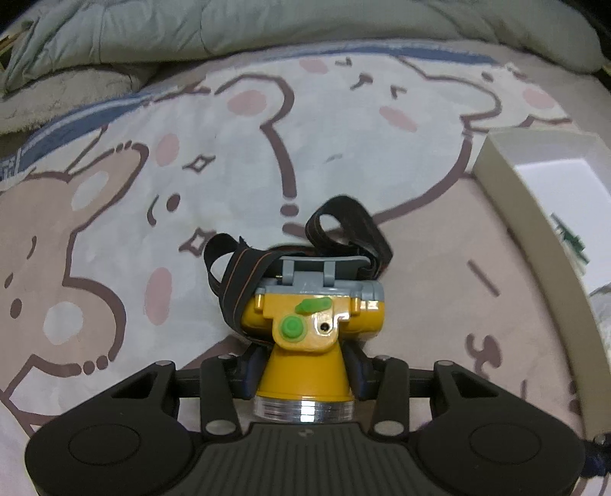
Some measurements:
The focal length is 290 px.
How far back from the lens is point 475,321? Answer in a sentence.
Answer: Point 475,321 sits 0.176 m from the camera.
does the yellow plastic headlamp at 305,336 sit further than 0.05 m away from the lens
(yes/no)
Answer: yes
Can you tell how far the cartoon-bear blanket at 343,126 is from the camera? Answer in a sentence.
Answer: The camera is separated from the cartoon-bear blanket at 343,126 by 0.260 m.
